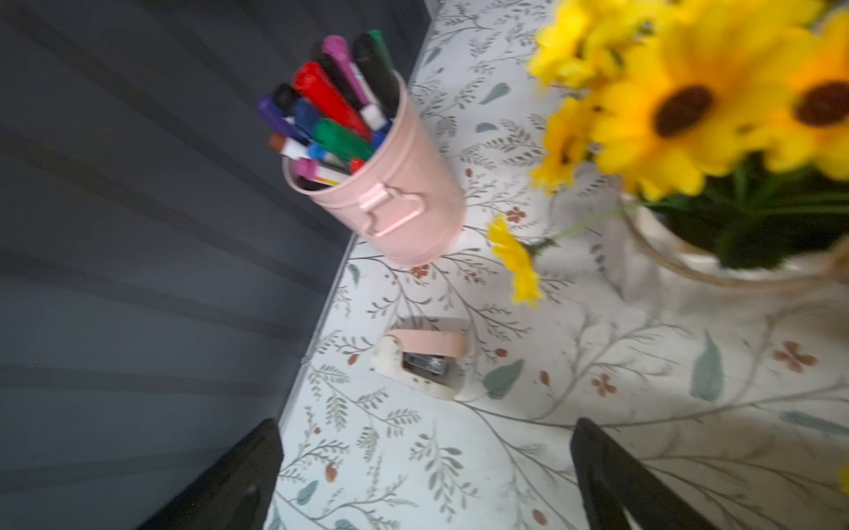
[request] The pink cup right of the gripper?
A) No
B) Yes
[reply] A) No
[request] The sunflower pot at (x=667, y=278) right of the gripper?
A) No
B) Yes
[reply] B) Yes
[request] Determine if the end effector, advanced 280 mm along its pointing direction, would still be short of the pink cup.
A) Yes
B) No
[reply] B) No
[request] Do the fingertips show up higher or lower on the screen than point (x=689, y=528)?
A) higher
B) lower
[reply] A) higher
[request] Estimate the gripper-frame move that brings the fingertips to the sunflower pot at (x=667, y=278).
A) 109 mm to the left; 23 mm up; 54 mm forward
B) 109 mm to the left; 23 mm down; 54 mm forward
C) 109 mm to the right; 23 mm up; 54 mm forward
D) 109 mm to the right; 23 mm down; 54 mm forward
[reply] C) 109 mm to the right; 23 mm up; 54 mm forward
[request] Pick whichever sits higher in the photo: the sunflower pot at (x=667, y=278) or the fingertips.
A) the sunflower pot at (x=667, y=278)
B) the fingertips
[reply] A) the sunflower pot at (x=667, y=278)
